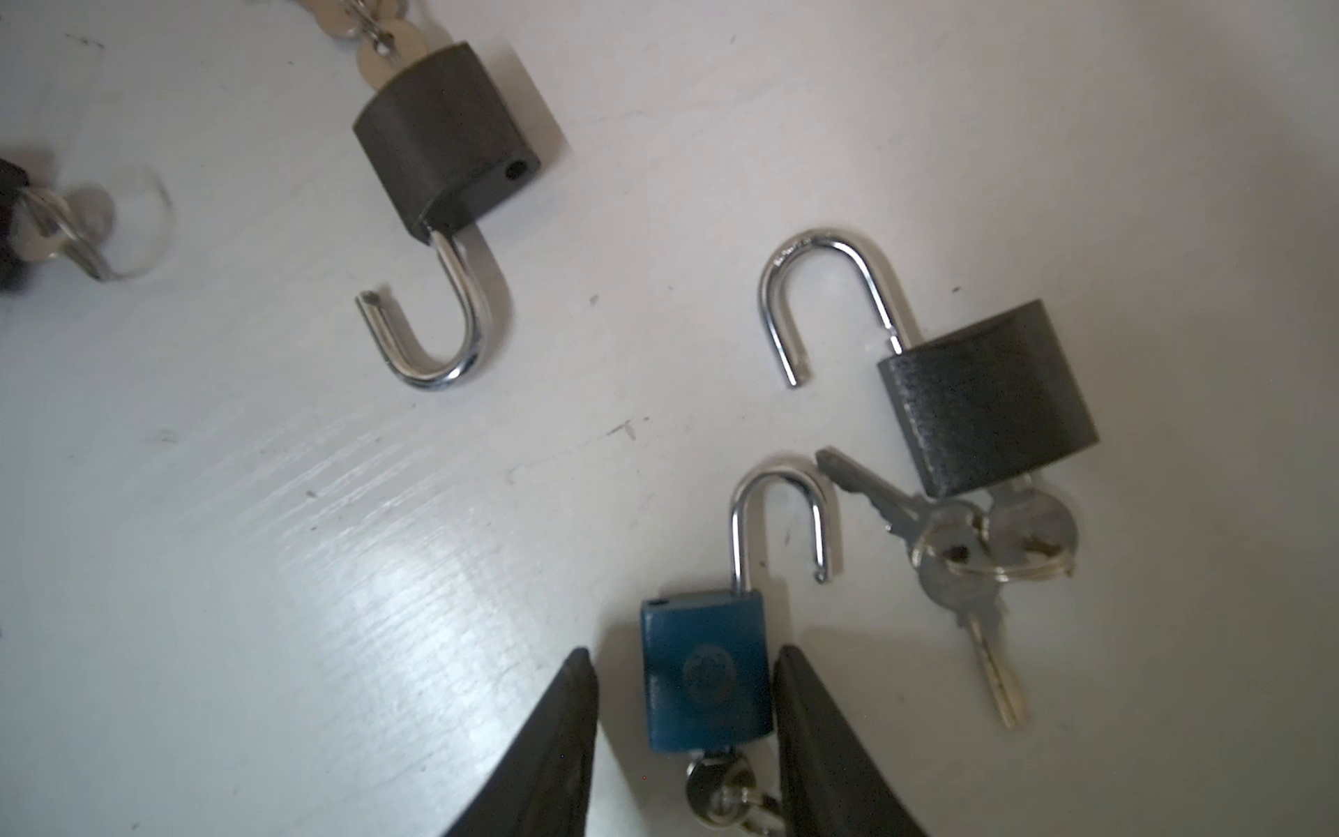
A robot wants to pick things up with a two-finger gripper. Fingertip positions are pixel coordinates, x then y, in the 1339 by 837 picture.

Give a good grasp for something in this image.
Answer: [[864, 495], [1119, 400]]

